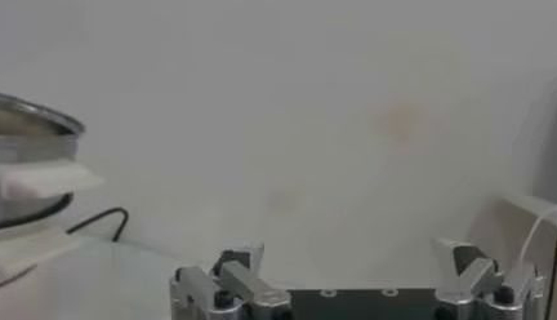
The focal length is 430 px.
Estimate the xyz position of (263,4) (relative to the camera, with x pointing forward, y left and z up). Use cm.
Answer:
(67.7, 2.2, 24.6)

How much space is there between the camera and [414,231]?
70.0cm

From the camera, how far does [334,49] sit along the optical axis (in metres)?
0.675

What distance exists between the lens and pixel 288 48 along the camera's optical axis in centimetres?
68.1

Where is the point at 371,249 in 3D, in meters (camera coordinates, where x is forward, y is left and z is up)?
(0.711, -0.159, -0.151)

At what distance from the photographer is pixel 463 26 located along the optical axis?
0.651 m

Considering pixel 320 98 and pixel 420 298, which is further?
pixel 320 98

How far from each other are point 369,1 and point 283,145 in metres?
0.267

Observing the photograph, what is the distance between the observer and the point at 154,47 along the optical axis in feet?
2.290

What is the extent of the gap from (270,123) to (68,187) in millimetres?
378

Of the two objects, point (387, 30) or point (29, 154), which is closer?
point (29, 154)

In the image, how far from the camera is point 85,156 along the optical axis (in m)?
0.736

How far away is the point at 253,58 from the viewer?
0.689 meters

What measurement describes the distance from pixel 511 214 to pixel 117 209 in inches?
23.85

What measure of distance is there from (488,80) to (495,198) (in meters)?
0.196

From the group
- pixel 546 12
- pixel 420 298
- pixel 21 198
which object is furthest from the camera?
pixel 546 12

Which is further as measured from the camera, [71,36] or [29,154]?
[71,36]

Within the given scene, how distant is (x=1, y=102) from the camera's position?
52.7cm

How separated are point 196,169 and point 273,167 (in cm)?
12.7

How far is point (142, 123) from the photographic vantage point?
0.719 m

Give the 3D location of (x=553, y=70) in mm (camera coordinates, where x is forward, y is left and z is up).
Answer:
(648, -453, 147)

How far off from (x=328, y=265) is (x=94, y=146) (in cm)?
42.9

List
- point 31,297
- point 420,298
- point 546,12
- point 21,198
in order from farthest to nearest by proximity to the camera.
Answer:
point 546,12 > point 31,297 > point 21,198 > point 420,298
